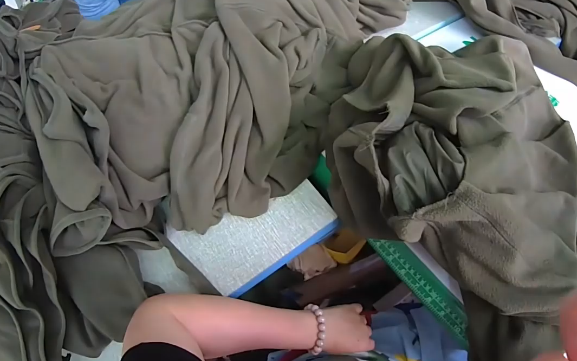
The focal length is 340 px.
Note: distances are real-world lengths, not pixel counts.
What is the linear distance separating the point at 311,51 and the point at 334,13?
0.341 ft

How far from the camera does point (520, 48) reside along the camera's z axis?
0.47 metres

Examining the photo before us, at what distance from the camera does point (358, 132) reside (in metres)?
0.32

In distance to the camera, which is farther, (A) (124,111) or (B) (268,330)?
(A) (124,111)

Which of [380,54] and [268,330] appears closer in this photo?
[268,330]

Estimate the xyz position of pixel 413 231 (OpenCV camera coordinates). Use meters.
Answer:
(0.110, 0.047, 0.284)

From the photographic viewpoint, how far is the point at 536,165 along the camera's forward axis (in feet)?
1.11

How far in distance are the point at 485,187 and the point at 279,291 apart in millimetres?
598

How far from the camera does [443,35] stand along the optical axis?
1.878 feet

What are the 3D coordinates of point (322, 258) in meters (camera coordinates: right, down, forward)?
(0.080, 0.195, 0.816)

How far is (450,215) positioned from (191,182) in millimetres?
291

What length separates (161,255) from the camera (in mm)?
445

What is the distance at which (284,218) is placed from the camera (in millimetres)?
440

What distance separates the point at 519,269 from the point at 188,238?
0.41 m

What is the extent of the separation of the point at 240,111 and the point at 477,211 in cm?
29.4

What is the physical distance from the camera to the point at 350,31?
51.1 centimetres

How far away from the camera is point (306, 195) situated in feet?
1.47

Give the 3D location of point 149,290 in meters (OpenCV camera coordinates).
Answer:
(-0.191, 0.145, 0.406)

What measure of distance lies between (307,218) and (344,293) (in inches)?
29.58

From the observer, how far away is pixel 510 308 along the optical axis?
245 mm

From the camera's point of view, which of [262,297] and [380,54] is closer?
[380,54]
